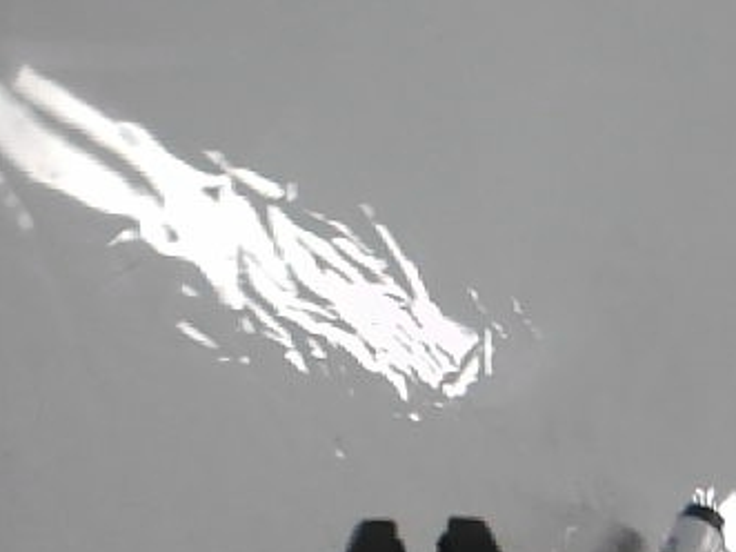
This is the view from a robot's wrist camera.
From the viewpoint of this photo, the point at column 250, row 183 is 0.279 meters away.
Measured from the camera, the point at column 412, row 493 is 0.292 meters away.
The point at column 621, row 252 is at a depth of 0.350 meters.
